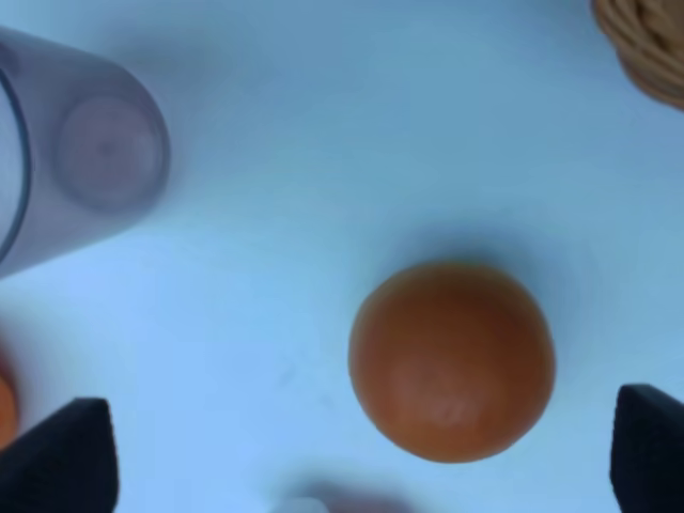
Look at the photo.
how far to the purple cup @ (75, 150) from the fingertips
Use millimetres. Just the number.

97

